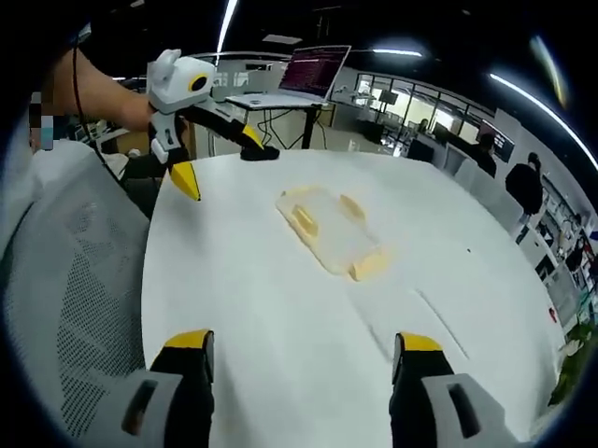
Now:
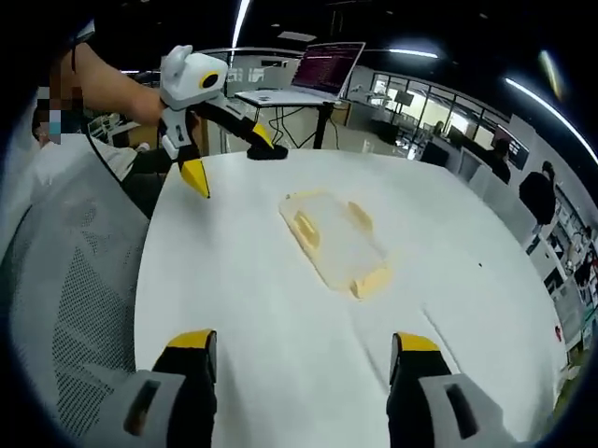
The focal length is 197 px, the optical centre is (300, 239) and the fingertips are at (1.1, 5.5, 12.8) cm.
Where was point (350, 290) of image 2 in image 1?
[349, 274]
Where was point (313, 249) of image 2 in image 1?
[311, 238]
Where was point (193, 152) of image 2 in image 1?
[183, 155]
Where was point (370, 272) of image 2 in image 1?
[365, 257]
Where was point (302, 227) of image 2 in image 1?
[300, 219]
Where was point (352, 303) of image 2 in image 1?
[351, 286]
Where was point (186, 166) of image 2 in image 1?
[176, 169]
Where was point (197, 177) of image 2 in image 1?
[187, 180]
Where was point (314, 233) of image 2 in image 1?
[312, 224]
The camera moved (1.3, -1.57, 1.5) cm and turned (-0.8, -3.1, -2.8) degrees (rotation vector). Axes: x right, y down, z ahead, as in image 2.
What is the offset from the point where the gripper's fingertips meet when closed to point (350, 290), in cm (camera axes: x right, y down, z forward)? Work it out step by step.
Match in image 1: (349, 274)
Lens distortion: too large to triangulate
Estimated depth ~ 22.3 cm
Right of the camera ~ 6.0 cm
Down from the camera ~ 6.1 cm
Offset = (right, down, depth) - fingertips = (6.0, 6.1, 22.3) - (1.1, 5.5, 12.8) = (4.9, 0.6, 9.5) cm
Would the fingertips close on that exact spot? no
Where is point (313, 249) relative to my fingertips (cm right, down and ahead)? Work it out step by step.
Match in image 1: (311, 238)
Lens distortion: small
Without the rotation = (311, 238) rotated by (0.8, 3.1, 2.8) degrees = (322, 236)
Parallax in y = 236 - 249 = -13 px
Pixels from centre = 236 - 239 = -3 px
Depth = (focal length * move down - pixels from centre * move ahead) / parallax = (197 * (-1.57) - (-3) * 1.5) / (-13) = (-309.29 - (-4.5)) / (-13) = -304.79 / (-13) = 23.4 cm
Right of the camera = (x - centre x) * depth / focal length = (313 - 300) * 23.4 / 197 = 1.5 cm
Down from the camera = (y - centre y) * depth / focal length = (249 - 239) * 23.4 / 197 = 1.2 cm
Offset = (right, down, depth) - fingertips = (1.5, 1.2, 23.4) - (1.1, 5.5, 12.8) = (0.4, -4.3, 10.6) cm
Would the fingertips close on that exact spot? no
